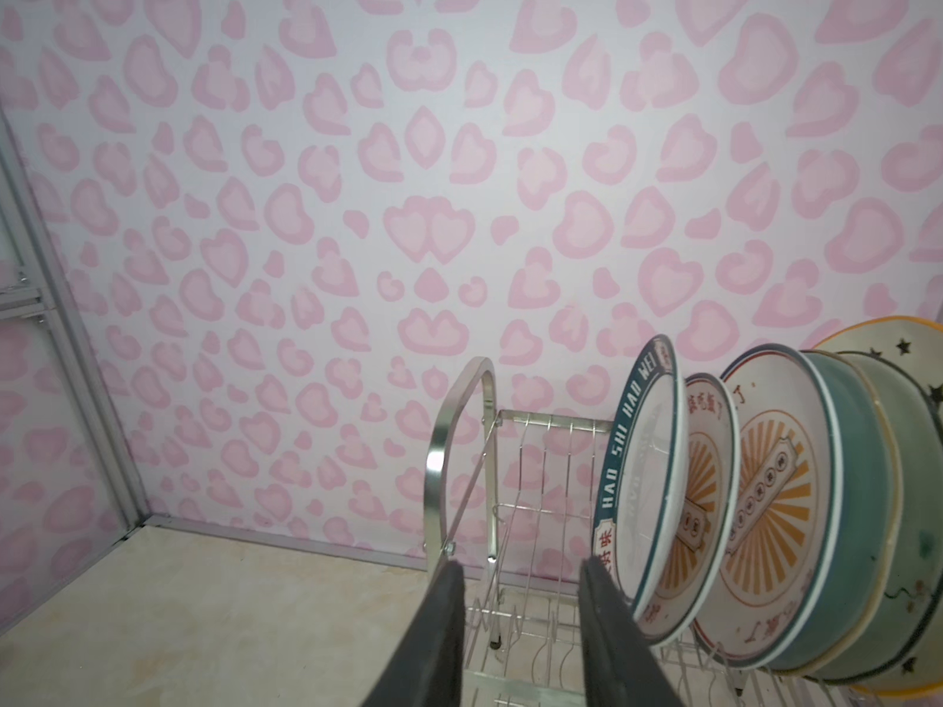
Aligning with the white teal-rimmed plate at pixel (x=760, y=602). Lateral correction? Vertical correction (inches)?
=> 6 right and 6 down
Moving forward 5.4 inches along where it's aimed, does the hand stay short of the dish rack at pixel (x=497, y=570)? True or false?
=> true
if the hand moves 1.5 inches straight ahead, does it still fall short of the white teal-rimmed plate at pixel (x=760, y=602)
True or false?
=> true
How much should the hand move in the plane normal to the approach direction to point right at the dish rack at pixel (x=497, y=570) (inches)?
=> 1 left and 14 down
